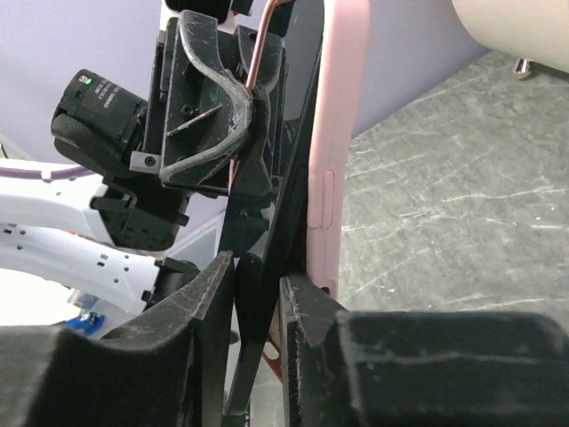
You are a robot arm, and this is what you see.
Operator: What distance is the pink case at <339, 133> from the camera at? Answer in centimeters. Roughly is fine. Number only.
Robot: 10
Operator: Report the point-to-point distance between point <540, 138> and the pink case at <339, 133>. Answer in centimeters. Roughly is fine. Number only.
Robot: 44
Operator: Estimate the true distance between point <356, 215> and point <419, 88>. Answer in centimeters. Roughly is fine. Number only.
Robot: 25
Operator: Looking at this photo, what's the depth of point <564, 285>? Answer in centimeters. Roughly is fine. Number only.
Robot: 34
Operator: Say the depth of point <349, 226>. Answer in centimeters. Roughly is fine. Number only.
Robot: 55
